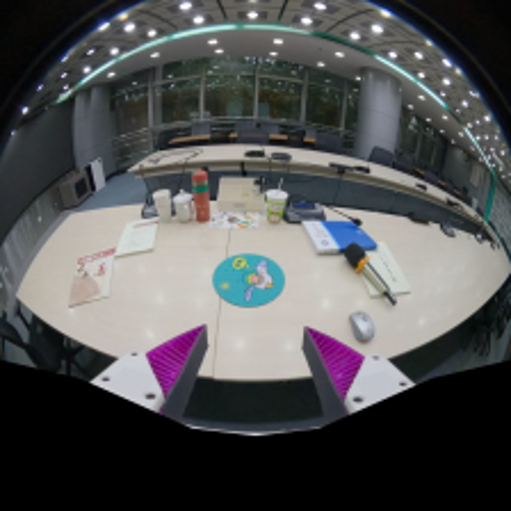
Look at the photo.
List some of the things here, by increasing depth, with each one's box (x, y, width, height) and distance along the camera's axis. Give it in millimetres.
silver computer mouse: [349, 310, 25, 32]; 452 mm
round teal mouse pad: [212, 253, 73, 55]; 608 mm
black microphone: [344, 244, 53, 62]; 627 mm
light green notebook: [363, 242, 48, 55]; 697 mm
red bottle: [192, 169, 18, 52]; 742 mm
white paper cup: [153, 189, 18, 14]; 766 mm
blue book: [301, 221, 75, 32]; 771 mm
white paper cup: [267, 189, 20, 35]; 776 mm
white mug: [173, 189, 21, 32]; 791 mm
white paper cup: [155, 203, 16, 21]; 808 mm
black microphone: [328, 162, 42, 11]; 1763 mm

